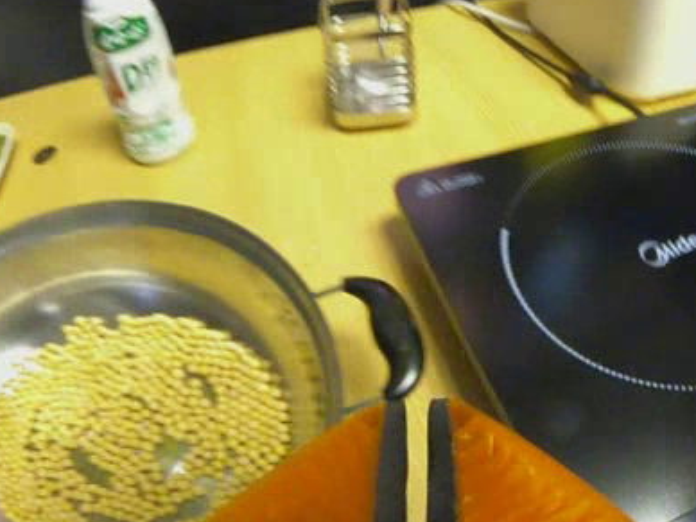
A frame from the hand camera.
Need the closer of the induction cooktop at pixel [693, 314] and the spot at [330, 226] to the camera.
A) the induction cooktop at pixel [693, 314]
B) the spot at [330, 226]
A
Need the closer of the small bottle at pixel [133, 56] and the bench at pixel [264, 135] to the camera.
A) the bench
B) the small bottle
B
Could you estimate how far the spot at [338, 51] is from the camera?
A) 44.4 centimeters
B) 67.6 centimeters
A
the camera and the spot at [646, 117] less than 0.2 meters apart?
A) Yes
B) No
B
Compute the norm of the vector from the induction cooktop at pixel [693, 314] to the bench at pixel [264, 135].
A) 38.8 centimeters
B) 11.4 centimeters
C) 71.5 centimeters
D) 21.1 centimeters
A
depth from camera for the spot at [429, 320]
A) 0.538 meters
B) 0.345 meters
B
